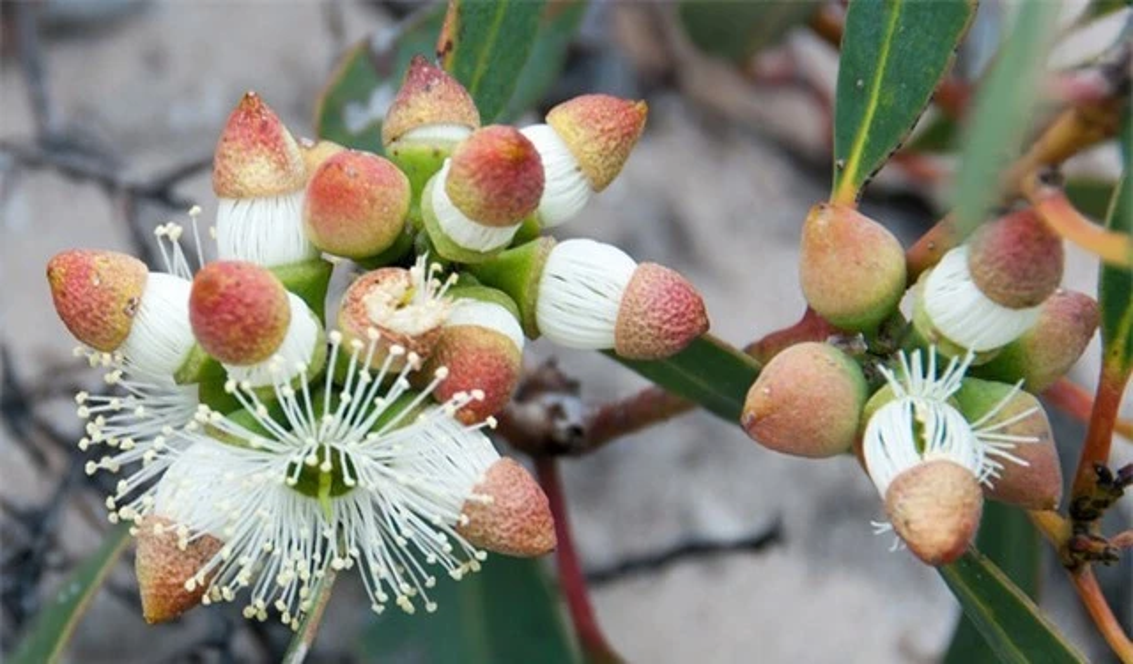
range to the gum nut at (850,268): 20.7 cm
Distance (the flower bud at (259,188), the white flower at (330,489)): 2.8 cm
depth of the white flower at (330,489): 20.9 cm
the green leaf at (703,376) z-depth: 23.1 cm
